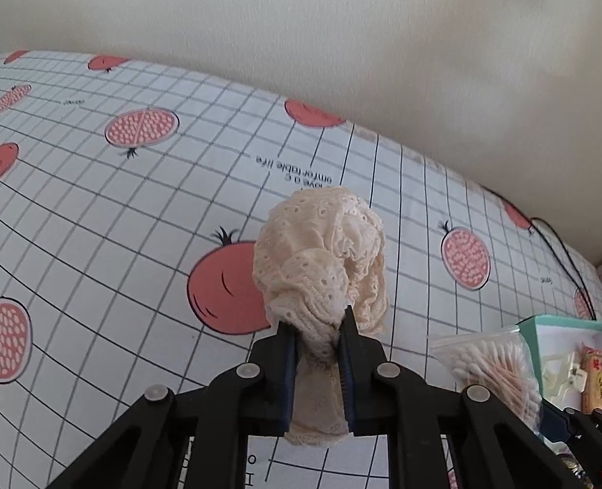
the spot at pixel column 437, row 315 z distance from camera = 20 centimeters
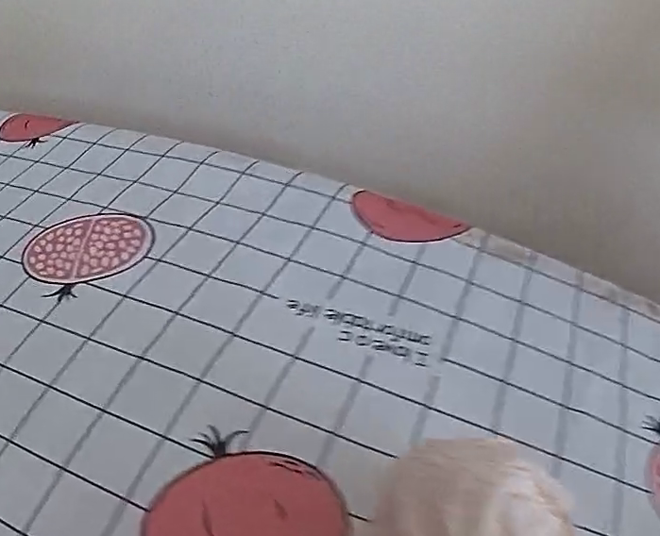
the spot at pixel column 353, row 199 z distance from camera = 34 centimeters
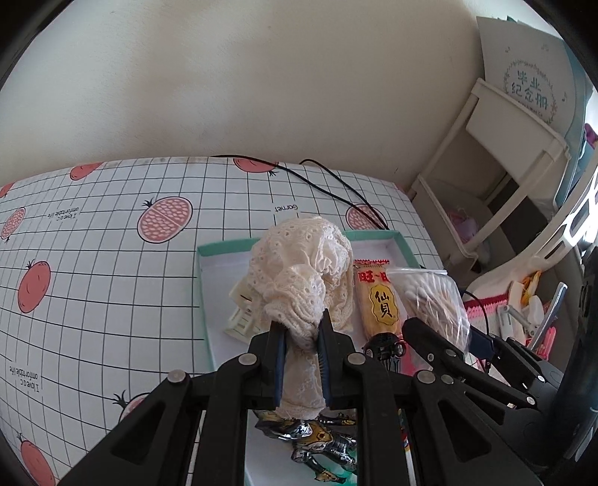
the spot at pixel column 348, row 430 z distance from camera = 14 centimeters
